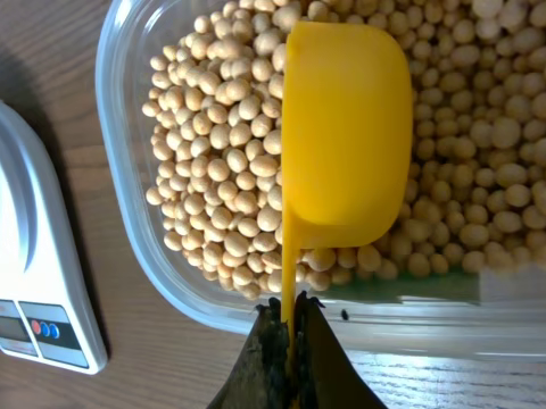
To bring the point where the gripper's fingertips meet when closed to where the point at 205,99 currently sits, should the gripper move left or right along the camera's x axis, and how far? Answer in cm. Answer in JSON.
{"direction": "left", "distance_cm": 2.4}

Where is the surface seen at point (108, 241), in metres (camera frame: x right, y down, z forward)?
(-0.116, 0.026, 0.263)

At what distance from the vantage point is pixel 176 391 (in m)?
0.258

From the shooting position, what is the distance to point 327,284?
112 mm

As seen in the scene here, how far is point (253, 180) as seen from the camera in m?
0.121

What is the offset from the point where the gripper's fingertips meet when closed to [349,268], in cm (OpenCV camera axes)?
(2.2, -1.5, 1.6)

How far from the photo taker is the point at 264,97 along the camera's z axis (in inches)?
4.60

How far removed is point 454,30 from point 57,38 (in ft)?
0.827

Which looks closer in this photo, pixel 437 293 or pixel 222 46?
pixel 437 293

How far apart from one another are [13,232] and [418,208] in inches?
10.44

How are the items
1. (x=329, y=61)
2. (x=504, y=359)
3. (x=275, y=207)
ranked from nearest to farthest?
(x=329, y=61) < (x=275, y=207) < (x=504, y=359)

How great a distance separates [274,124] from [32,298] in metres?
0.274

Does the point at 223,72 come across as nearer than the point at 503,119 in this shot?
No

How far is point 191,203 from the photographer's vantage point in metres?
0.128

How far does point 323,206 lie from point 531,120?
0.061 m

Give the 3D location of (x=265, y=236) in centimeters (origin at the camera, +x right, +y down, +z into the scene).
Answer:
(-0.2, 1.1, 12.0)

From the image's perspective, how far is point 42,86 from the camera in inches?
10.49

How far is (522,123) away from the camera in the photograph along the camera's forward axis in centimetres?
9.8

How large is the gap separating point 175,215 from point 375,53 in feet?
0.279

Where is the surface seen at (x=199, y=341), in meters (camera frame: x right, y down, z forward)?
(-0.047, 0.087, 0.236)

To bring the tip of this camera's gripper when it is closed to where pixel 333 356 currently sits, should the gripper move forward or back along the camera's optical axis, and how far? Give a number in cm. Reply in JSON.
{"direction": "back", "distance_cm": 2.9}

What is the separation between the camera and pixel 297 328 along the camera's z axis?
81mm

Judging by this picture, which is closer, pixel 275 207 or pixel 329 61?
pixel 329 61

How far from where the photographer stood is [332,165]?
0.088 m

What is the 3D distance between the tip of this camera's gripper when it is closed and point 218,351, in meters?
0.150

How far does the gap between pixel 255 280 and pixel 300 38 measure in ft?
0.242

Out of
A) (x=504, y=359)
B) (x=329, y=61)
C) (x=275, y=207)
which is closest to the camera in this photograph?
(x=329, y=61)
